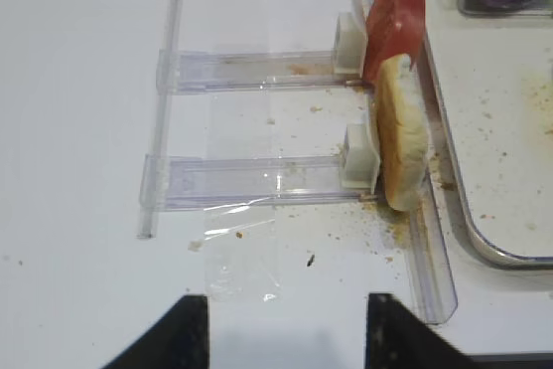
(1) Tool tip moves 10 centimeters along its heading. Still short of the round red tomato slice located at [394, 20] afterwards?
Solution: yes
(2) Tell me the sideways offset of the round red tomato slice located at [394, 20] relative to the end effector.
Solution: right by 7.1 centimeters
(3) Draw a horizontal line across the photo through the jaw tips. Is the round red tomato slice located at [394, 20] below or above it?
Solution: above
